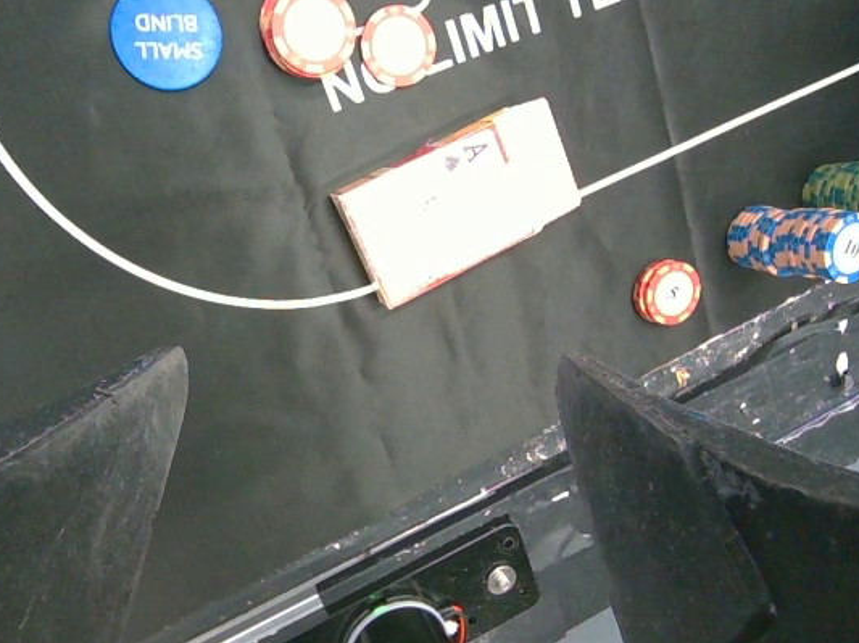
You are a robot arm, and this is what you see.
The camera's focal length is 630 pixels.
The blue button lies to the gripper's left.
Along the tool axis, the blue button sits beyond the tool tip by 196 mm.
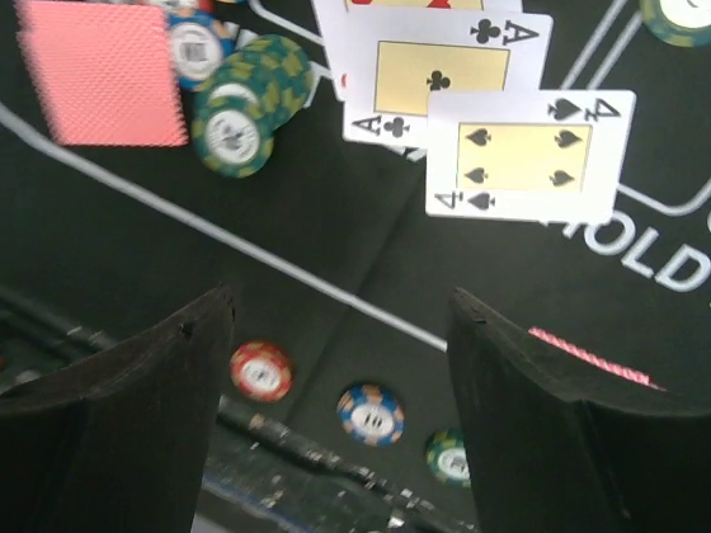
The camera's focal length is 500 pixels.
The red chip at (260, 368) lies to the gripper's left.
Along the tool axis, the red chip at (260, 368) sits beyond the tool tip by 62 mm.
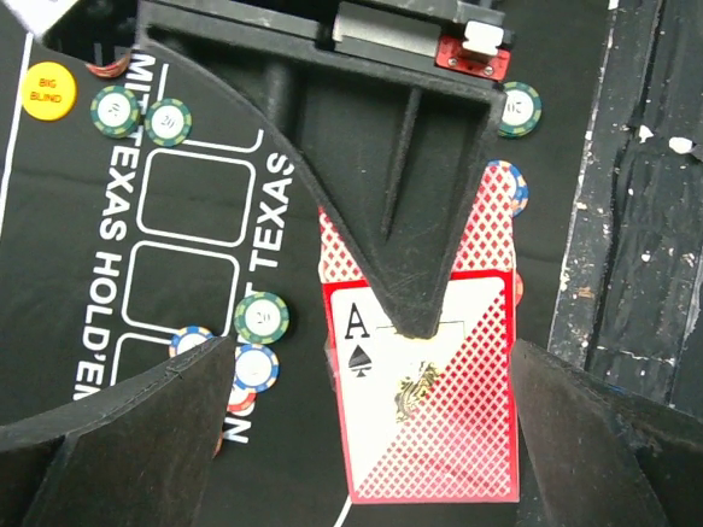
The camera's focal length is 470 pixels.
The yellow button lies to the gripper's left.
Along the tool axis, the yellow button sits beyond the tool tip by 305 mm.
